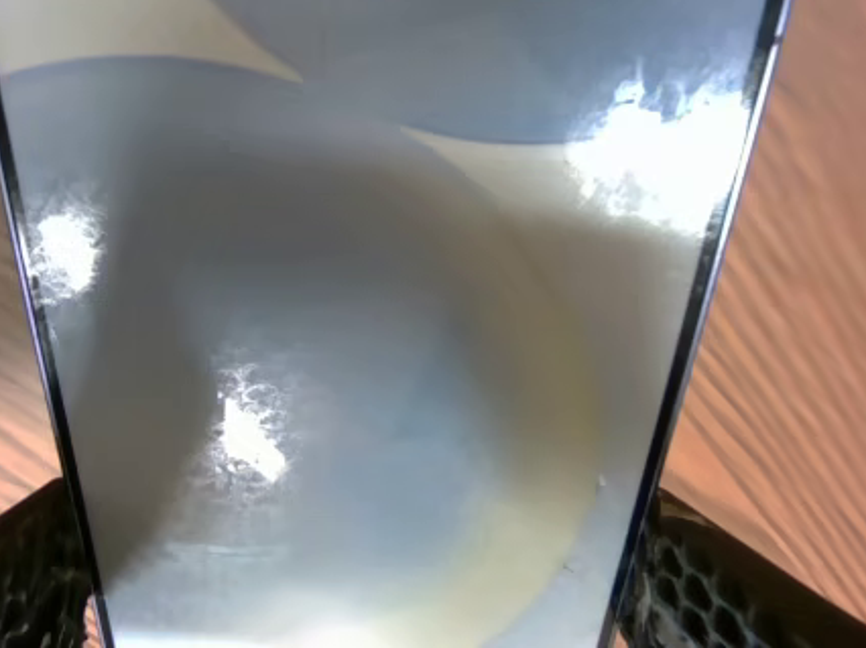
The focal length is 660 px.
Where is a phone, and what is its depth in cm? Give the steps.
Location: (370, 133)
Opposite edges: (23, 282), (712, 282)
Apparent size = 712 - 23 = 689 px
Actual size ≈ 7.4 cm
Distance = focal length * actual size / apparent size = 660 * 7.4 / 689 = 7.1 cm
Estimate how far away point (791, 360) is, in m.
0.17
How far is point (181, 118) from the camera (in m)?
0.07
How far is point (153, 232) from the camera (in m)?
0.07
